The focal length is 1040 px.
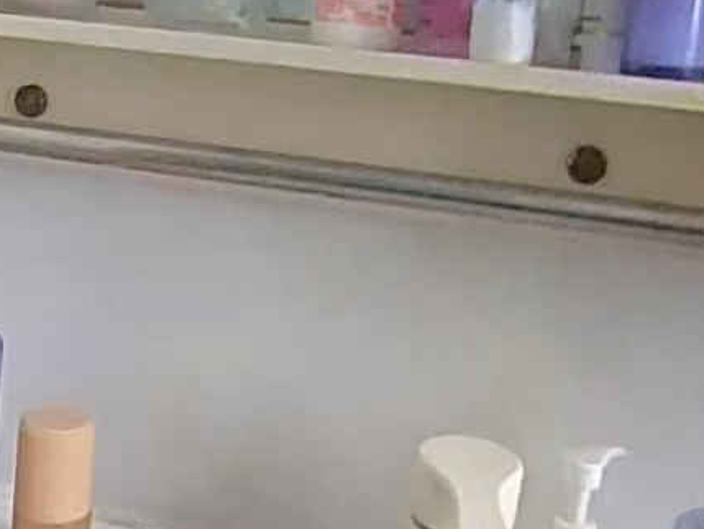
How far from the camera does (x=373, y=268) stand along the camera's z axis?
60.4cm

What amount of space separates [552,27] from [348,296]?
19.8 centimetres

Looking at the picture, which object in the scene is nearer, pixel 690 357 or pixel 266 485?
pixel 690 357

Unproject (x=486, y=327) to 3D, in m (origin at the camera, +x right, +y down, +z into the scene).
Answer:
(0.075, 0.035, 0.591)

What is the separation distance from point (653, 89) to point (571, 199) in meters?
0.071

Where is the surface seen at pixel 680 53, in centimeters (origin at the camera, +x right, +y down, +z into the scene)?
(14.1, -9.1, 45.8)

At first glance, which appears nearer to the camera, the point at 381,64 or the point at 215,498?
the point at 381,64

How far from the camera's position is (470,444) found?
1.672ft

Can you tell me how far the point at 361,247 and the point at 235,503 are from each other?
177 mm

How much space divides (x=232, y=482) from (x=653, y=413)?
250 mm

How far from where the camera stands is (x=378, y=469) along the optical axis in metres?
0.617

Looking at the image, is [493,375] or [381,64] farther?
[493,375]

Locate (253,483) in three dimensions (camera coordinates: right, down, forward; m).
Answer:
(-0.060, 0.133, 0.635)

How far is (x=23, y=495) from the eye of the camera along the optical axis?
522 millimetres

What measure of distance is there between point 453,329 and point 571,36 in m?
0.179

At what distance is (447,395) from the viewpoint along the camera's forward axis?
0.604 m

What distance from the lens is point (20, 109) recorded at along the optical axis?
23.81 inches

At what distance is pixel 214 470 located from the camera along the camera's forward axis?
0.640m

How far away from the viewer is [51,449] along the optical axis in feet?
1.709

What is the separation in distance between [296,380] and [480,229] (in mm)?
145

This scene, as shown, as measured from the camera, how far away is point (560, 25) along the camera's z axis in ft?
1.640
